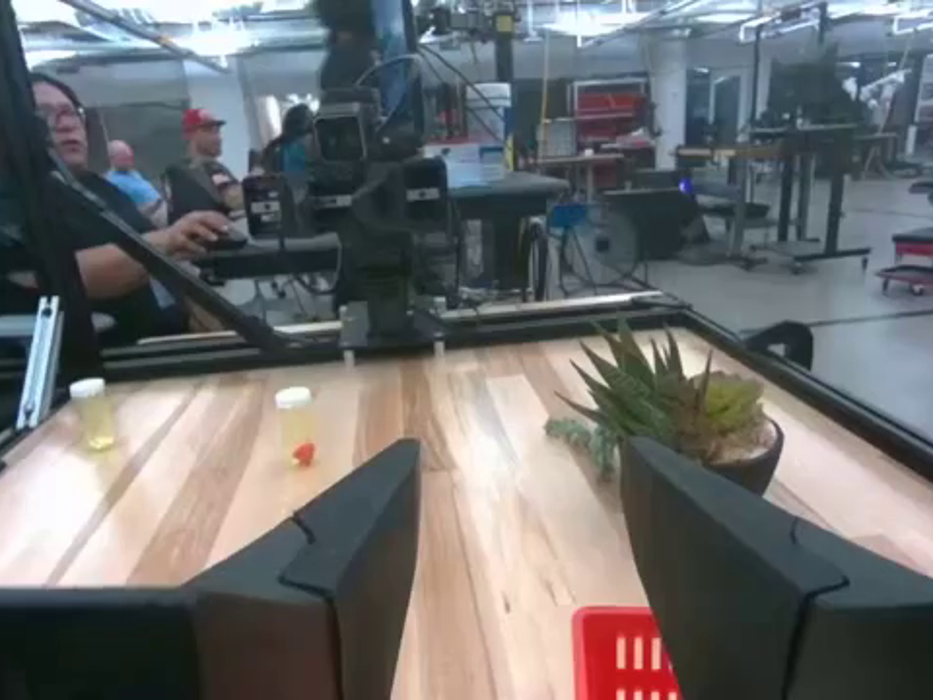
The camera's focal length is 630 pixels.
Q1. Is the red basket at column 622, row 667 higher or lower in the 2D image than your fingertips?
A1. lower

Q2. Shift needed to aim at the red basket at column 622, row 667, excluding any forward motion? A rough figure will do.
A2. right: 6 centimetres, down: 16 centimetres

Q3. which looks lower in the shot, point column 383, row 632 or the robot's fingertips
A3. point column 383, row 632

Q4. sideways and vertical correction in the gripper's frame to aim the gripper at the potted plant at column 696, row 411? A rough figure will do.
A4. right: 13 centimetres, down: 11 centimetres

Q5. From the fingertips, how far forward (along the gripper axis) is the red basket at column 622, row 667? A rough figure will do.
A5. 10 centimetres

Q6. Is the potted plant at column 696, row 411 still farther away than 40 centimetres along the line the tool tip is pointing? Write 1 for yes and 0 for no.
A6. 0

